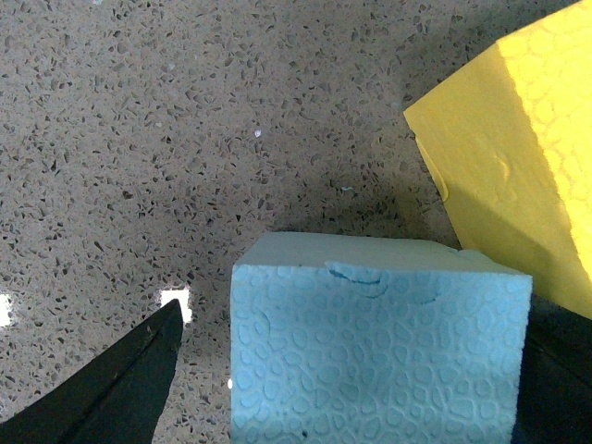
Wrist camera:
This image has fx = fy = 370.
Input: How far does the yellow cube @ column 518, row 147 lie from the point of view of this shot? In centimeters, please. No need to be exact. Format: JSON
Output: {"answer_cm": 7}
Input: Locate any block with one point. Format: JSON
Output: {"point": [379, 341]}
